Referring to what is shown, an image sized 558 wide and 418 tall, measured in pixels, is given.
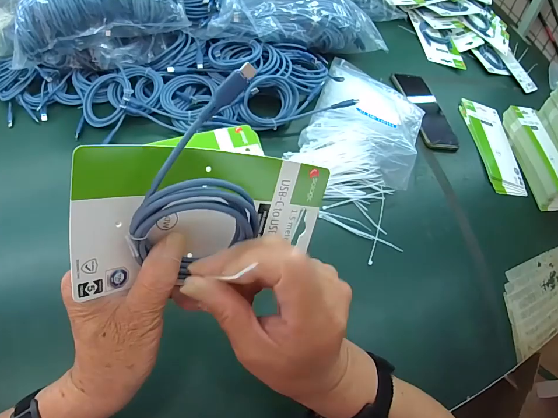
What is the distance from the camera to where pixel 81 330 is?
0.191 m

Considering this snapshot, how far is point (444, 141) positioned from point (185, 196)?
49.7 cm

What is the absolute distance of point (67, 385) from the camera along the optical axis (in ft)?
0.634

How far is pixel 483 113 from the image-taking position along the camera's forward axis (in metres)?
0.618

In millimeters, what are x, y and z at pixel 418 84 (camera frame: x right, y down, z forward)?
(271, -229, 604)

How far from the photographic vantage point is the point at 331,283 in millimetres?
199

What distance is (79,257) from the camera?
18.3cm

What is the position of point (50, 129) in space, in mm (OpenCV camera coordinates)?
(-322, -129, 438)

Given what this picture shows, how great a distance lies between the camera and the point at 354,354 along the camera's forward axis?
10.13 inches

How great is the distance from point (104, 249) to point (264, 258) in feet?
0.320

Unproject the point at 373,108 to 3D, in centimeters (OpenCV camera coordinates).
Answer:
(14.8, -15.1, 51.5)

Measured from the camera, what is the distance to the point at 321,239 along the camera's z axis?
0.426 meters

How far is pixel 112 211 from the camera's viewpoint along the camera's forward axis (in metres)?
0.193

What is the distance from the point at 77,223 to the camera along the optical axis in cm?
17.7

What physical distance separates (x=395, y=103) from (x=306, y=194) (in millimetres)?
359
